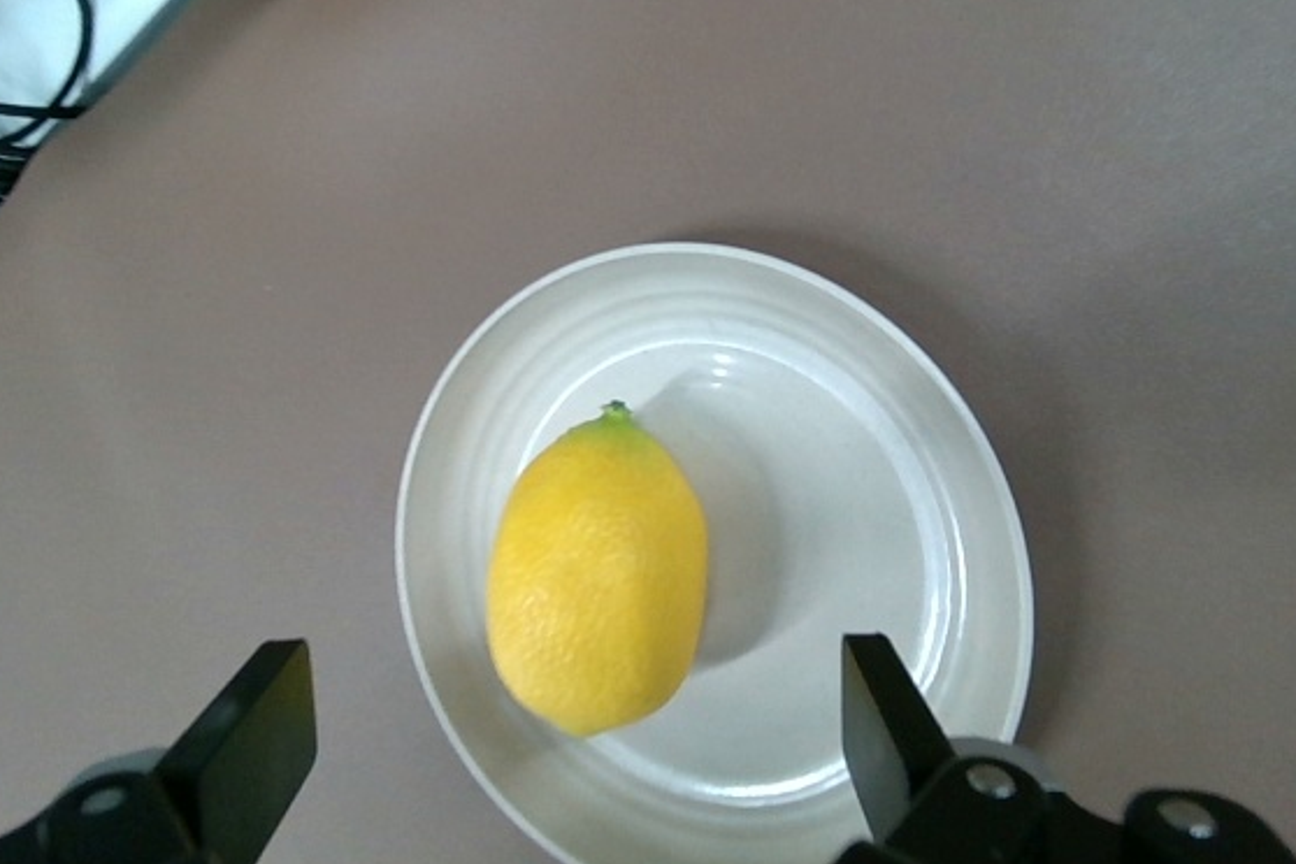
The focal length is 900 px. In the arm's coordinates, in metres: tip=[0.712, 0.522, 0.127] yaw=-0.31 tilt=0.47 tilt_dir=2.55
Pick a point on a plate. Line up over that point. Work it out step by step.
Plate: at (844, 470)
Where the gripper would land: (772, 520)
Offset right in the image: about 0.022 m
Offset up in the image: about 0.017 m
Image right, in the arm's axes = (cos(yaw), sin(yaw)) = (cos(-0.31), sin(-0.31)) = (0.952, -0.305)
Image up, in the arm's axes = (-sin(yaw), cos(yaw)) = (0.305, 0.952)
Move = offset right * image right + offset up * image up = 0.022 * (0.952, -0.305) + 0.017 * (0.305, 0.952) = (0.026, 0.009) m
Goal = tip + move = (0.712, 0.522) + (0.026, 0.009) = (0.738, 0.531) m
Distance to move = sqrt(0.026^2 + 0.009^2) = 0.028 m
Already lined up (within 0.02 m)? 0.028 >= 0.02, so no
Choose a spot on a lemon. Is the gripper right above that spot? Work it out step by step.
Lemon: at (595, 598)
Where the gripper would land: (772, 520)
Offset right in the image: about -0.029 m
Offset up in the image: about -0.010 m
Image right, in the arm's axes = (cos(yaw), sin(yaw)) = (cos(-0.31), sin(-0.31)) = (0.952, -0.305)
Image up, in the arm's axes = (-sin(yaw), cos(yaw)) = (0.305, 0.952)
Move = offset right * image right + offset up * image up = -0.029 * (0.952, -0.305) + (-0.010) * (0.305, 0.952) = (-0.031, -0.001) m
Goal = tip + move = (0.712, 0.522) + (-0.031, -0.001) = (0.681, 0.521) m
Distance to move = sqrt((-0.031)^2 + (-0.001)^2) = 0.031 m
Lined up (within 0.02 m)? 0.031 >= 0.02, so no
